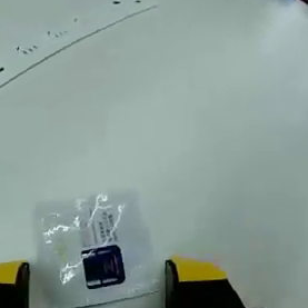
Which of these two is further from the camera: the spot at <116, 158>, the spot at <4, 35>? The farther one is the spot at <4, 35>.
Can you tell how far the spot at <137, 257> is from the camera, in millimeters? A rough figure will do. Somewhere near 124 mm.
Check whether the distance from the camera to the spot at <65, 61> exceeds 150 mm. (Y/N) Y
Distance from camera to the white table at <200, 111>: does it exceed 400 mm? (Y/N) N
